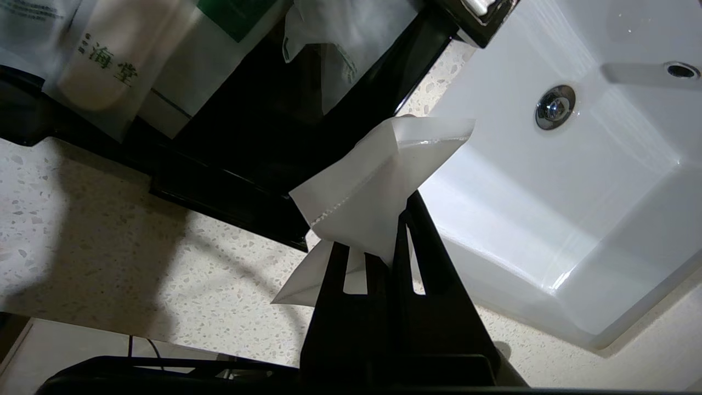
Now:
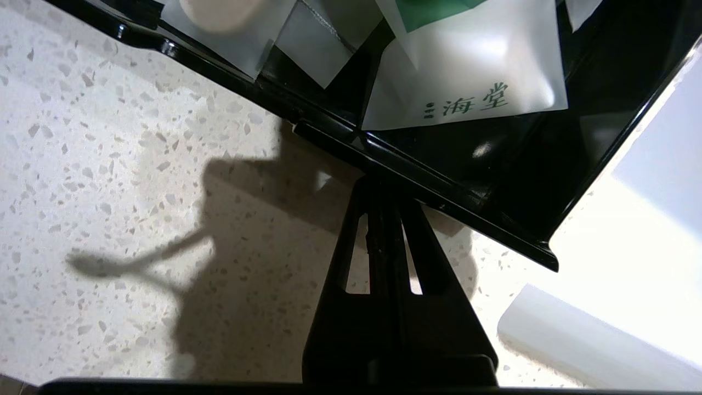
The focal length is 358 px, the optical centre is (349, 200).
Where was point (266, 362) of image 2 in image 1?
[172, 271]
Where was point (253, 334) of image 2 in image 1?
[159, 252]
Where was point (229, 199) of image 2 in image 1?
hidden
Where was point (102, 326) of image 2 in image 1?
[22, 253]
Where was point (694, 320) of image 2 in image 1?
[490, 229]
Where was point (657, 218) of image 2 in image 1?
[472, 159]
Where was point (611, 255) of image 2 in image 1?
[440, 186]
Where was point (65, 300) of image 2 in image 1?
out of view
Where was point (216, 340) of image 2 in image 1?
[129, 258]
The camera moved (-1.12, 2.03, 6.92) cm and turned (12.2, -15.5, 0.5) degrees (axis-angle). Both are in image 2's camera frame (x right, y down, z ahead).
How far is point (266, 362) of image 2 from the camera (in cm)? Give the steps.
In image 1: (172, 271)
Lens distortion: small
Without the rotation = (172, 271) rotated by (-12.2, 15.5, -0.5) degrees = (275, 346)
Disparity in y = 346 − 362 = -16 px
Pixels from centre = 346 − 200 = 146 px
Depth = (focal length × move down − pixels from centre × move ahead) ÷ disparity = (358 × 2.03 − 146 × 6.92) ÷ (-16) = (726.74 − 1010.32) ÷ (-16) = -283.58 ÷ (-16) = 17.7 cm
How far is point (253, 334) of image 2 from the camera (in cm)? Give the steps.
In image 1: (159, 252)
Lens distortion: small
Without the rotation = (159, 252) rotated by (-12.2, 15.5, -0.5) degrees = (264, 326)
Disparity in x = 264 − 253 = 11 px
Pixels from centre = 264 − 349 = -85 px
Depth = (focal length × move right − pixels from centre × move ahead) ÷ disparity = (358 × (-1.12) − (-85) × 6.92) ÷ 11 = (-400.96 − (-588.2)) ÷ 11 = 187.24 ÷ 11 = 17.0 cm
